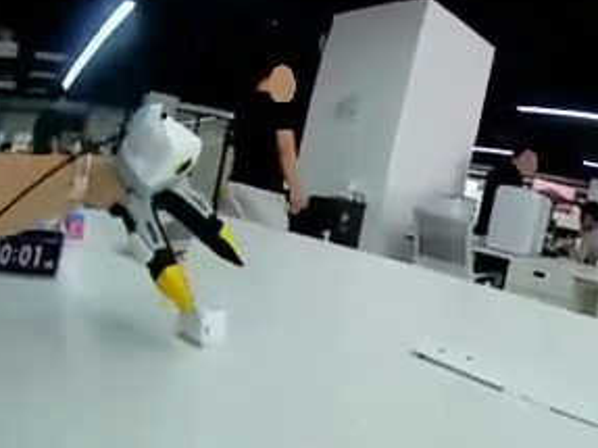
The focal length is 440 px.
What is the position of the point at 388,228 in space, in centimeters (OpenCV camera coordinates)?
(64.6, 3.0, 314.5)

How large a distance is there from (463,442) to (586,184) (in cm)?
514.4

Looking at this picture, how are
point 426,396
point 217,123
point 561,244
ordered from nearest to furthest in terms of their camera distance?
point 426,396
point 561,244
point 217,123

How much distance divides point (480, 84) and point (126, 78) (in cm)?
499.6

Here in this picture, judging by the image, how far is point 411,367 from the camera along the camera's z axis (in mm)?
443

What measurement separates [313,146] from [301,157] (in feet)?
0.557

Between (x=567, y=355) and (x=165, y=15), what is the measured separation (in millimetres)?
5039

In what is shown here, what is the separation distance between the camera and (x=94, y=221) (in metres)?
1.360

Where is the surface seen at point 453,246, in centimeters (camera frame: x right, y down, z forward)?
(94.4, 13.4, 259.0)

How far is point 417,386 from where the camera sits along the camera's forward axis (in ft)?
1.301

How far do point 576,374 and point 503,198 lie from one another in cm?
221.4

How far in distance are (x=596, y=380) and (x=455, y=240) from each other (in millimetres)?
2234

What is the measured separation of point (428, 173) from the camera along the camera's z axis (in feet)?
10.924

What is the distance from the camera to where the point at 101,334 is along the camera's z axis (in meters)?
0.445

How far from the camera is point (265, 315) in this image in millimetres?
588

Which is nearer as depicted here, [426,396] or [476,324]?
[426,396]

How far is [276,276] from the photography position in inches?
33.39

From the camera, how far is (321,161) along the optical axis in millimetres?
3588

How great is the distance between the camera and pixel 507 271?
7.618 feet

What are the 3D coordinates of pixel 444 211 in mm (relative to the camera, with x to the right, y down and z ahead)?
(929, -90, 2728)

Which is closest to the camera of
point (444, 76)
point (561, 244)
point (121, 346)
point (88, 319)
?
point (121, 346)

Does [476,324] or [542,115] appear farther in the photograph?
[542,115]

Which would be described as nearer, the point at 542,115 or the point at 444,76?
the point at 444,76
